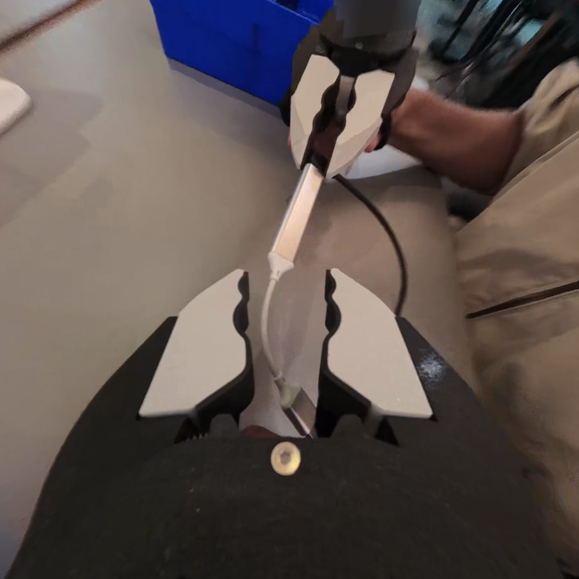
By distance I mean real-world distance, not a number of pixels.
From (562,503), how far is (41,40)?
0.718 m

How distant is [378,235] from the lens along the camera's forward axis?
29.5cm

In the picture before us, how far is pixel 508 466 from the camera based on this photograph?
0.051 metres

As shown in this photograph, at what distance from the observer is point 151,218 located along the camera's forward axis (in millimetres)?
234

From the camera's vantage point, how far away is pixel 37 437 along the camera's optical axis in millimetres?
153

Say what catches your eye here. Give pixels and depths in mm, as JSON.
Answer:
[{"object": "silver USB hub", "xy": [299, 213], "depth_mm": 151}]

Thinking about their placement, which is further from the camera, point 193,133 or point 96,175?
point 193,133

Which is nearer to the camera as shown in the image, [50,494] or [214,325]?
[50,494]

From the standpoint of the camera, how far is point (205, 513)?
4.2cm

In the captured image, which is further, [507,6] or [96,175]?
[507,6]

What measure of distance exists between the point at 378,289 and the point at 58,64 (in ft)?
1.516

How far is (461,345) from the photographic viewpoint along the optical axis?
0.253m

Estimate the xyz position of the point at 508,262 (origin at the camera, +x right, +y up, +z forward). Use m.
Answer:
(0.249, 0.030, 0.277)

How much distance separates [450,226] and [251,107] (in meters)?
0.328

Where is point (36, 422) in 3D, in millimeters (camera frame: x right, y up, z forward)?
(-162, -85, 155)

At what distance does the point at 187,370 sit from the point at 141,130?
32.3cm

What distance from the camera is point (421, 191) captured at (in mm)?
354

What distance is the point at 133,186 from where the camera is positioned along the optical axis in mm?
244
